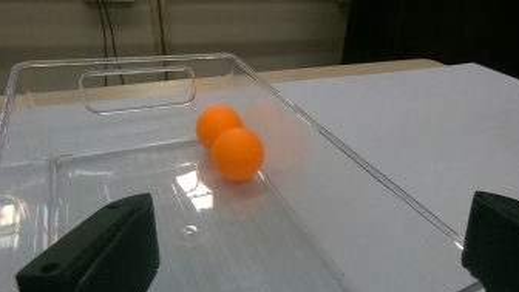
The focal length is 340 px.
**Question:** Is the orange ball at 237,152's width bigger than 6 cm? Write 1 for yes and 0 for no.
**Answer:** 0

